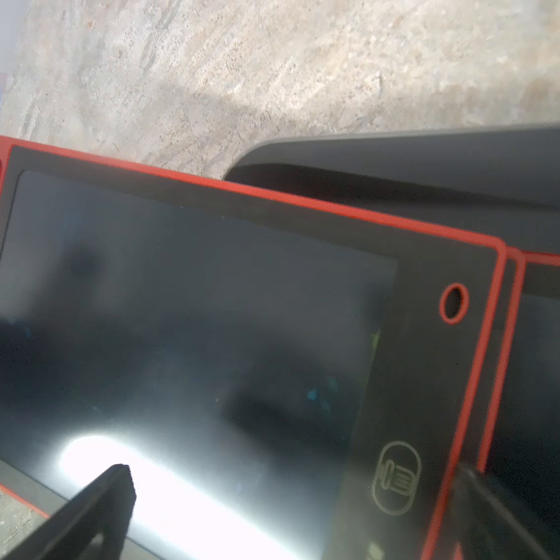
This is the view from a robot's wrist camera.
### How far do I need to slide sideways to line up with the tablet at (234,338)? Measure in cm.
left 2.0 centimetres

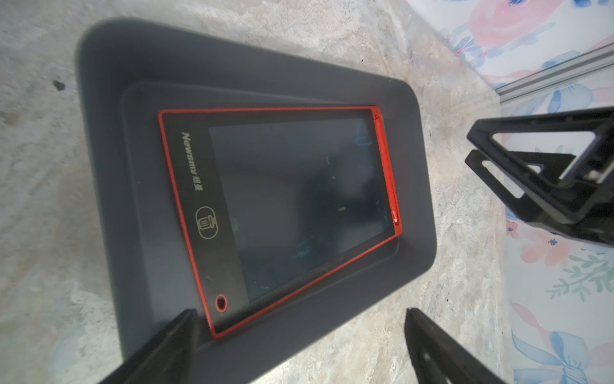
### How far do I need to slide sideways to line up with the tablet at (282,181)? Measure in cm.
left 1.7 centimetres

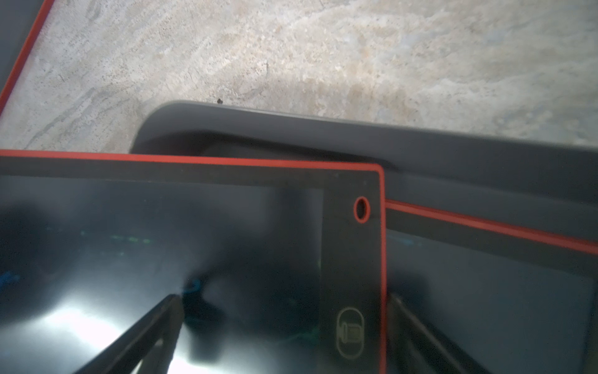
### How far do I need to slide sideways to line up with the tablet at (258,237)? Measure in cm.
left 1.4 centimetres

